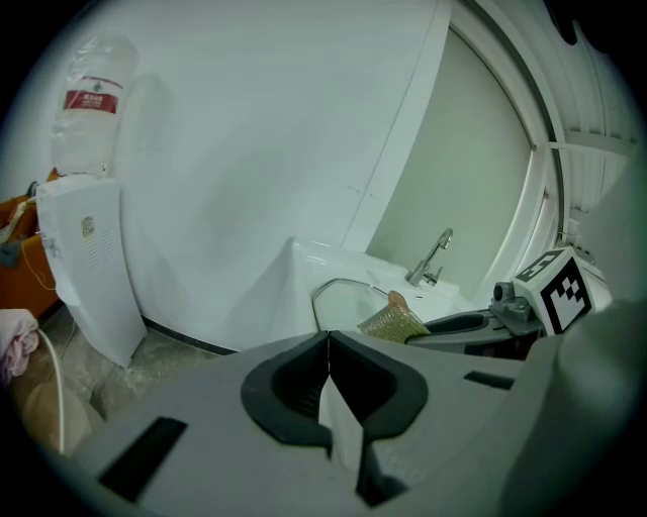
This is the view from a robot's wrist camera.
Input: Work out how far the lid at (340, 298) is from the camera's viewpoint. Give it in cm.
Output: 33.5 cm
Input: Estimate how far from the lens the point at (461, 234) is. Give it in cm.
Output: 78.3 cm
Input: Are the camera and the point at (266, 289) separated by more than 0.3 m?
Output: yep
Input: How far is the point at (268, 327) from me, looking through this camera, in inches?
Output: 25.4 in
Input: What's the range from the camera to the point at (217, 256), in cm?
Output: 47.9 cm
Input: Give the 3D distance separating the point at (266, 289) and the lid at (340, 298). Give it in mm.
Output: 342 mm
